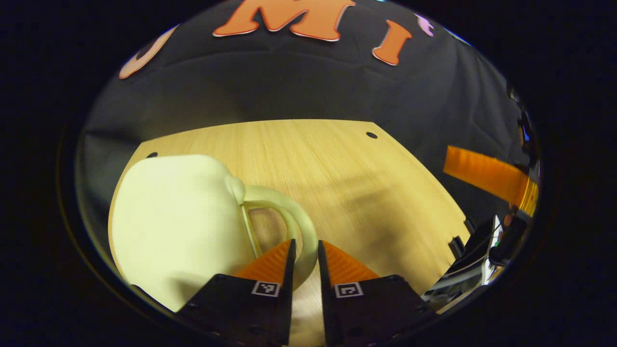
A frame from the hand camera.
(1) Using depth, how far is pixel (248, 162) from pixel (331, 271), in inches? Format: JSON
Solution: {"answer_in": 15.5}
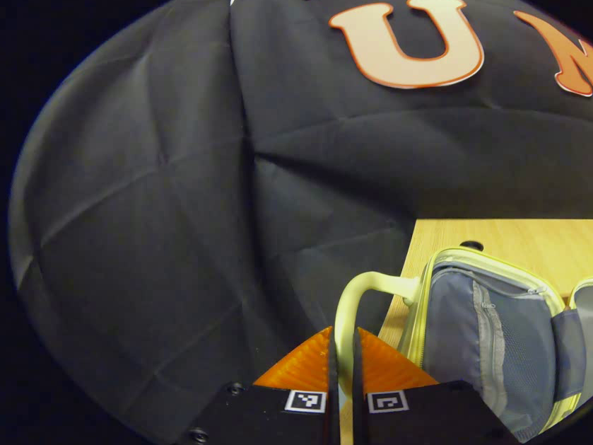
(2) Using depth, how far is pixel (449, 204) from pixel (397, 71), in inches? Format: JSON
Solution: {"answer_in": 15.9}
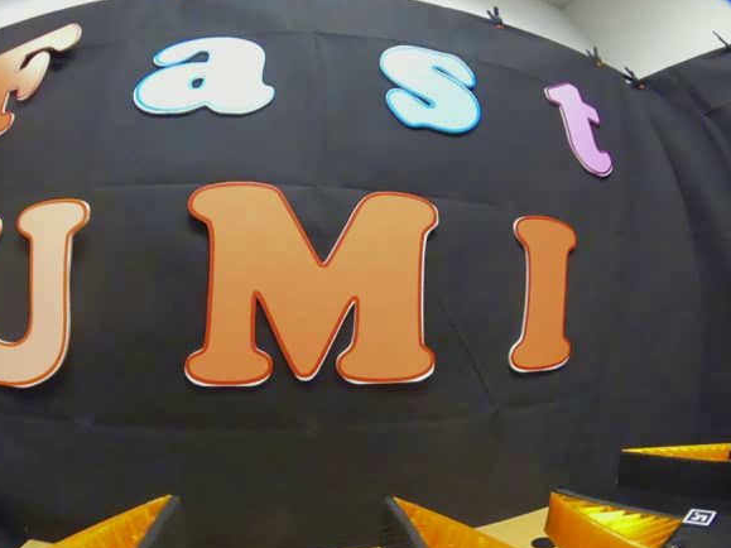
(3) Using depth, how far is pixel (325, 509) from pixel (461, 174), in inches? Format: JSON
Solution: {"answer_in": 24.6}
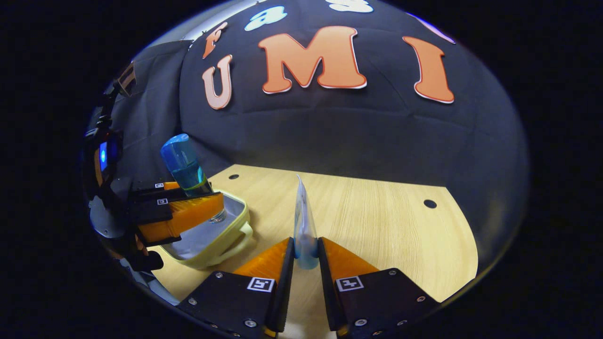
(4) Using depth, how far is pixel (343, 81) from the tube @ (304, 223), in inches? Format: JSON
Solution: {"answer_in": 18.3}
